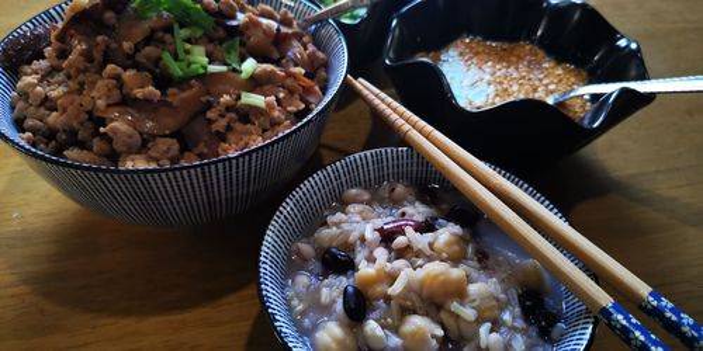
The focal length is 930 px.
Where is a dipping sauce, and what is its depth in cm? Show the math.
Pixel: (506, 73)
Edges: (419, 55), (585, 83)
Size in the image = √((585 − 419)² + (83 − 55)²) = 168 px
True size ≈ 8.2 cm
Distance = focal length × true size ÷ size in the image = 930 × 8.2 ÷ 168 = 45.4 cm
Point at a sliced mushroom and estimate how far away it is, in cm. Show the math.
Pixel: (159, 111)
Edges: (96, 114), (204, 104)
Size in the image = √((204 − 96)² + (114 − 104)²) = 108 px
True size ≈ 4.2 cm
Distance = focal length × true size ÷ size in the image = 930 × 4.2 ÷ 108 = 36.2 cm
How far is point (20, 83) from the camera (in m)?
0.37
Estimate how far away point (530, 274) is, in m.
0.34
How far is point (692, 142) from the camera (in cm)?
43.1
